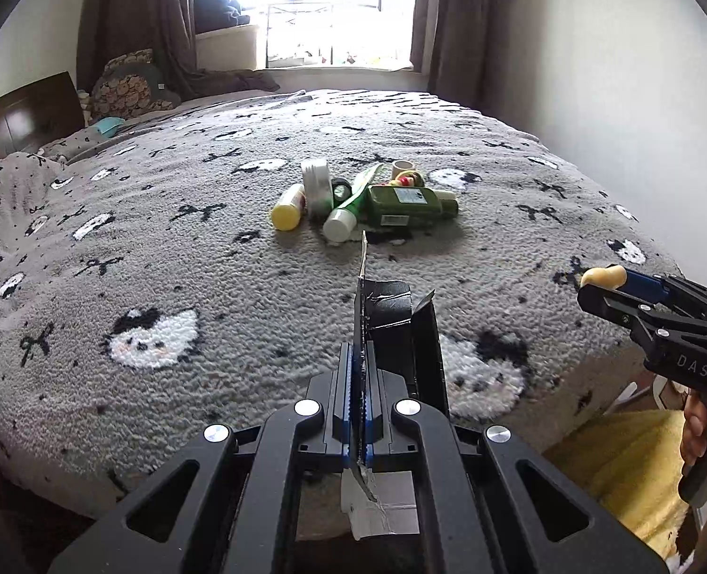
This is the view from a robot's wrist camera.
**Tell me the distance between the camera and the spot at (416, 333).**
12.7 centimeters

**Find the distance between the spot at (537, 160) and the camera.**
54.5 centimeters

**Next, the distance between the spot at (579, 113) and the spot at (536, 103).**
31.6 centimeters

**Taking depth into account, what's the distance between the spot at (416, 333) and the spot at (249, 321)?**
13.8 centimeters

